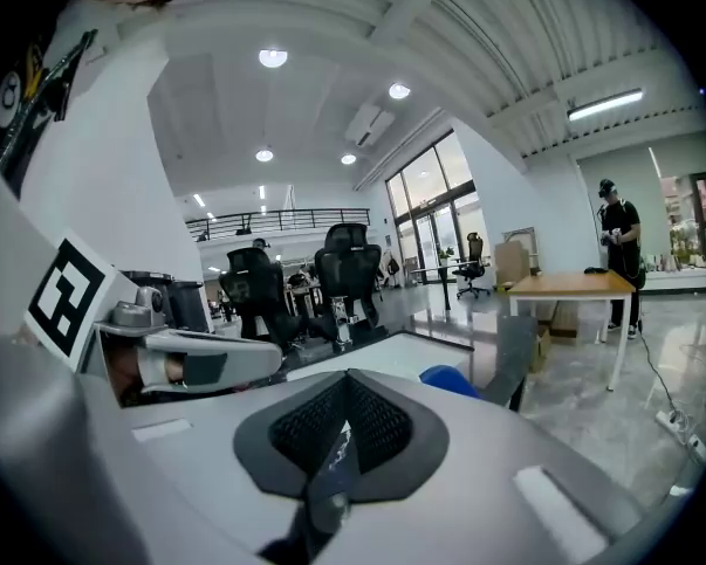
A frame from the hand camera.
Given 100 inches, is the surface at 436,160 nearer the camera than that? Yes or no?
no

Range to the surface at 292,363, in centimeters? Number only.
51

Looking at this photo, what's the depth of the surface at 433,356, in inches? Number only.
18

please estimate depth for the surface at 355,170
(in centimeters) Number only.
569

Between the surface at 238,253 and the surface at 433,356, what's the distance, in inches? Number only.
50

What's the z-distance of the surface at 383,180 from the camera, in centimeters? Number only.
607

